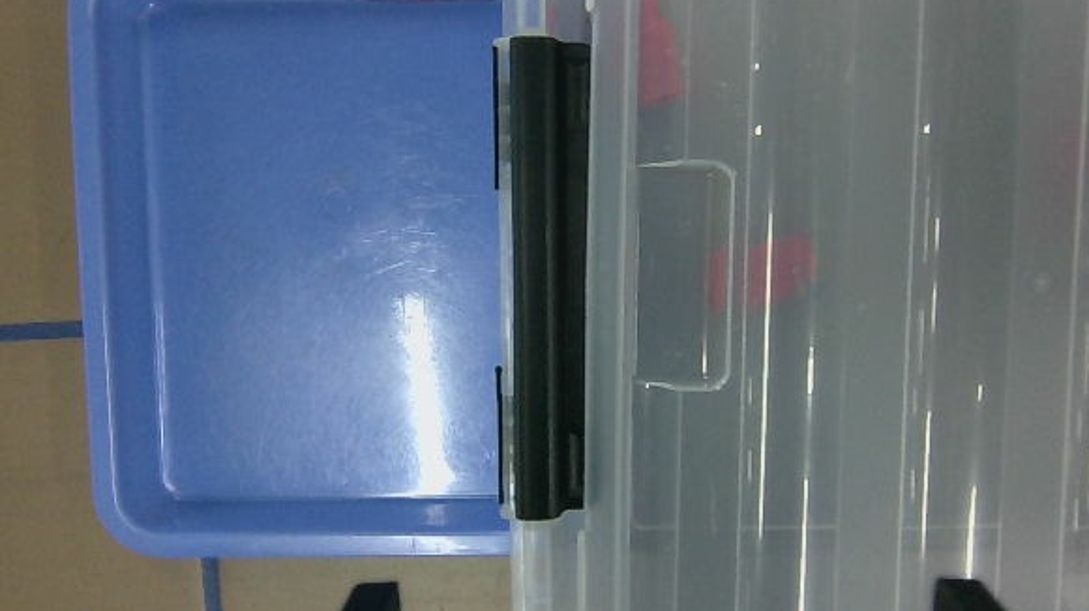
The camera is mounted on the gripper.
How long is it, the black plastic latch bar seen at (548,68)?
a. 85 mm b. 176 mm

b.

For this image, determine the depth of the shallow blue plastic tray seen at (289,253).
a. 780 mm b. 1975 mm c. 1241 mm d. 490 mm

d.

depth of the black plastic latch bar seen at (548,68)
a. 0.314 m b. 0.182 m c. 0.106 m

a.

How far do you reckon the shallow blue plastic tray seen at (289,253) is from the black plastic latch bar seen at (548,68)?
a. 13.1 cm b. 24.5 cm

b.

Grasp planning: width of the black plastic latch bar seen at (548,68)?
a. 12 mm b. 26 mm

b.

